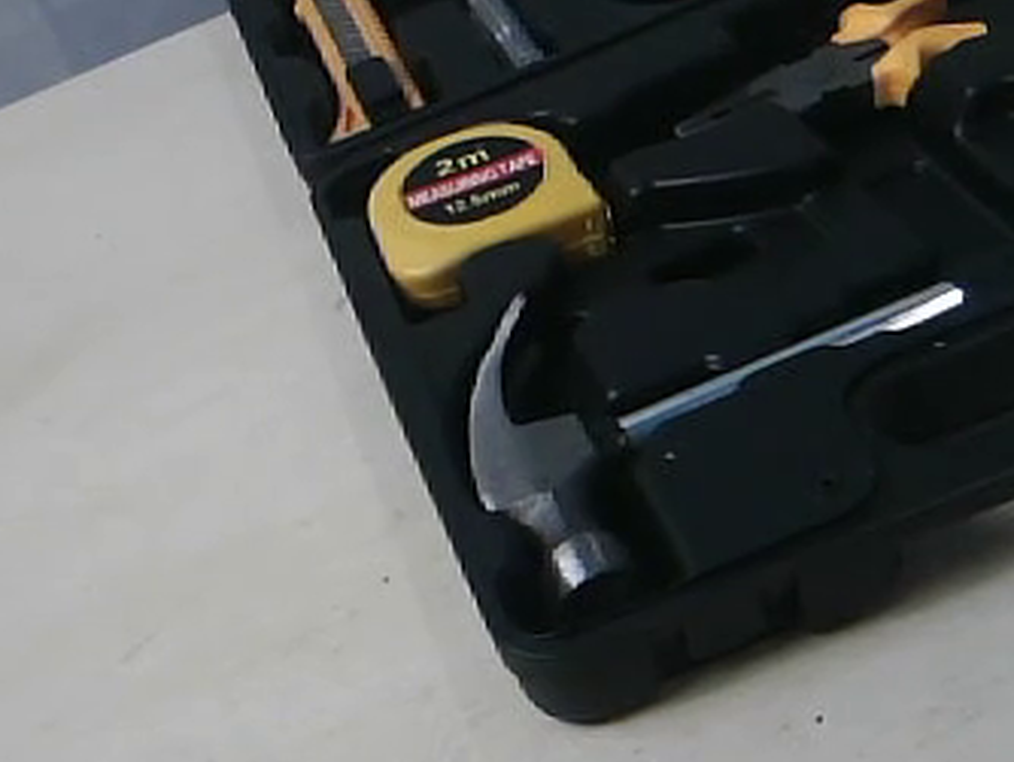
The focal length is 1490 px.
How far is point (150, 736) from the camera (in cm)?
34.8
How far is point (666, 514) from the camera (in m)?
0.298
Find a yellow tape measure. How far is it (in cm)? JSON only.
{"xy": [478, 189], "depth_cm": 40.1}
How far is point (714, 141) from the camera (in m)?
0.391
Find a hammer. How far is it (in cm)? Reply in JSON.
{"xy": [529, 466], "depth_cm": 32.4}
